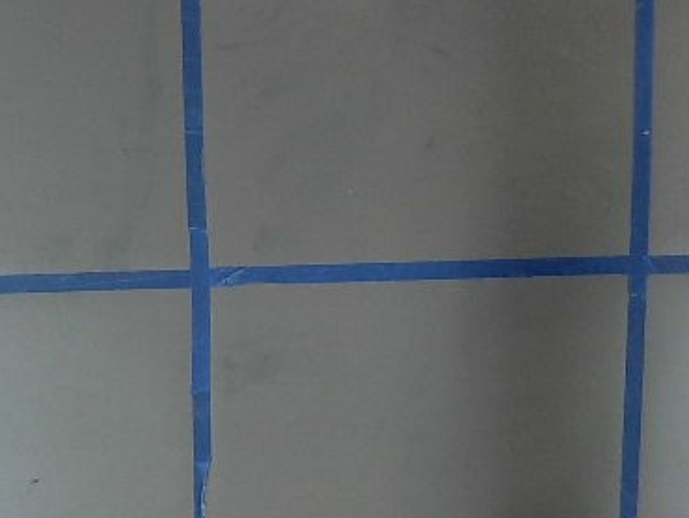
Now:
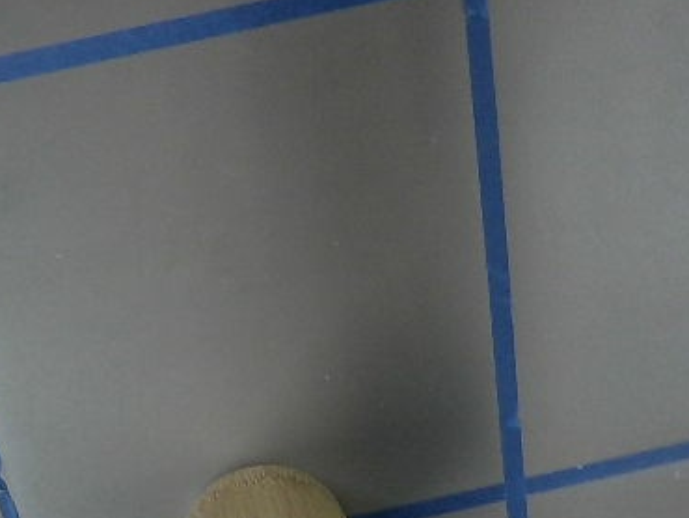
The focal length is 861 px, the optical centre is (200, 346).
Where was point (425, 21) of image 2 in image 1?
[599, 296]
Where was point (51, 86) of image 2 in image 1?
[317, 293]
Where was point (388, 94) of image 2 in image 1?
[564, 342]
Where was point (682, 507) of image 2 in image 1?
out of view
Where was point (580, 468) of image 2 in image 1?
out of view
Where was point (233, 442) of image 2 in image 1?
out of view
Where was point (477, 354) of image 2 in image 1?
out of view
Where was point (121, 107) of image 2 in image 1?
[365, 317]
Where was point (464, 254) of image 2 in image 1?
[605, 474]
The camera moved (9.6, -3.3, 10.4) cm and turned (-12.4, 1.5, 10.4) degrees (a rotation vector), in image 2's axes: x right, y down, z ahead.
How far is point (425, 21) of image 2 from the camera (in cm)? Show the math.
Match in image 1: (599, 296)
Lens distortion: small
Corrected for the turn = (599, 296) rotated by (12.4, -1.5, -10.4) degrees = (556, 33)
Shift in x = 556 - 425 = 131 px
Pixels from centre = 556 - 200 = 356 px
Depth = (focal length · move right - pixels from centre · move ahead) / shift = (861 · 9.6 - 356 · 10.4) / 131 = (8265.6 - 3702.4) / 131 = 4563.2 / 131 = 34.8 cm
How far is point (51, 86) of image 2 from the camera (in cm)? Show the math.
Match in image 1: (317, 293)
Lens distortion: small
Corrected for the turn = (317, 293) rotated by (12.4, -1.5, -10.4) degrees = (269, 83)
Shift in x = 269 - 51 = 218 px
Pixels from centre = 269 - 200 = 69 px
Depth = (focal length · move right - pixels from centre · move ahead) / shift = (861 · 9.6 - 69 · 10.4) / 218 = (8265.6 - 717.6) / 218 = 7548 / 218 = 34.6 cm
